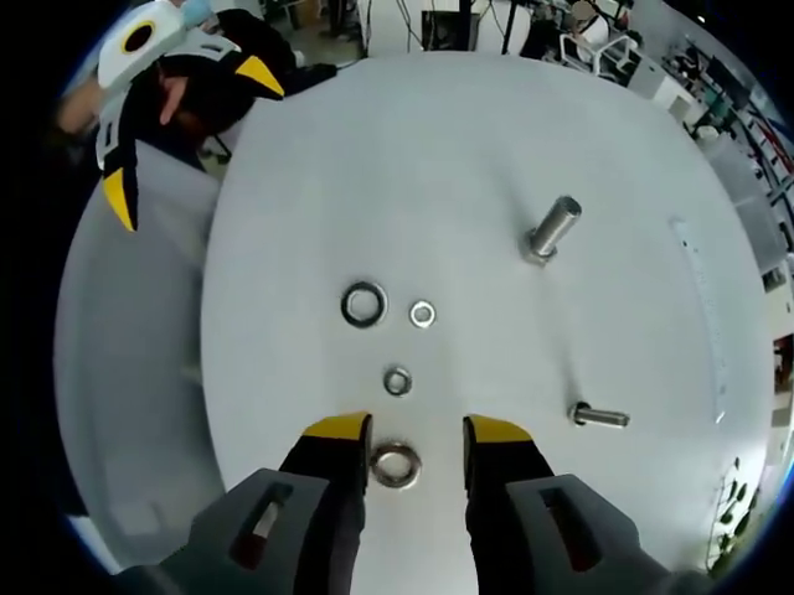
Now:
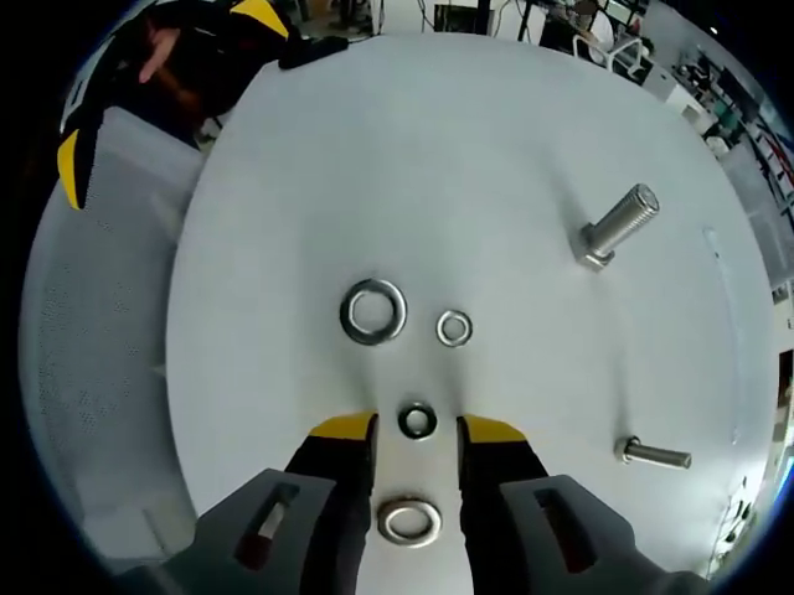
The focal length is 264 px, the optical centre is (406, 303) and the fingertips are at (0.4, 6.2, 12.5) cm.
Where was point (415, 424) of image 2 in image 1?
[395, 383]
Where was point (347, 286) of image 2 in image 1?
[345, 286]
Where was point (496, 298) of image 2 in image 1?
[455, 291]
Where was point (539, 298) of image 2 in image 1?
[489, 289]
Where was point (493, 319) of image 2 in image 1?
[456, 308]
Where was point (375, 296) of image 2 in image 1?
[366, 294]
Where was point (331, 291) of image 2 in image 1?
[332, 289]
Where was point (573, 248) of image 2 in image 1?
[520, 248]
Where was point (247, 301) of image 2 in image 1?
[269, 302]
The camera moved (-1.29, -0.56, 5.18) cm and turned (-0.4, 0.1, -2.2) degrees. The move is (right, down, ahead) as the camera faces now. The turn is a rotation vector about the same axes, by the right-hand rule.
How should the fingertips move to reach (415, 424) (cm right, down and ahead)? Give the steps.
Same point in image 1: (395, 383)
Lens distortion: too large to triangulate
Estimated depth ~ 11.8 cm
Right of the camera ~ 0.4 cm
Down from the camera ~ 5.8 cm
Offset = (right, down, depth) - fingertips = (0.4, 5.8, 11.8) - (0.4, 6.2, 12.5) = (0.0, -0.4, -0.7) cm
Between the fingers? yes
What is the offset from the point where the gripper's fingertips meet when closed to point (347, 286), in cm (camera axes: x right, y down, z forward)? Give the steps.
Same point in image 1: (345, 286)
Lens distortion: small
Without the rotation = (345, 286) rotated by (0.4, -0.1, 2.2) degrees = (345, 282)
Parallax in y = 282 - 286 = -4 px, too small to triangulate
Estimated depth ~ 13.8 cm
Right of the camera = (x - centre x) * depth / focal length = (347 - 406) * 13.8 / 264 = -3.1 cm
Down from the camera = (y - centre y) * depth / focal length = (286 - 303) * 13.8 / 264 = -0.9 cm
Offset = (right, down, depth) - fingertips = (-3.1, -0.9, 13.8) - (0.4, 6.2, 12.5) = (-3.5, -7.1, 1.3) cm
Between the fingers? no
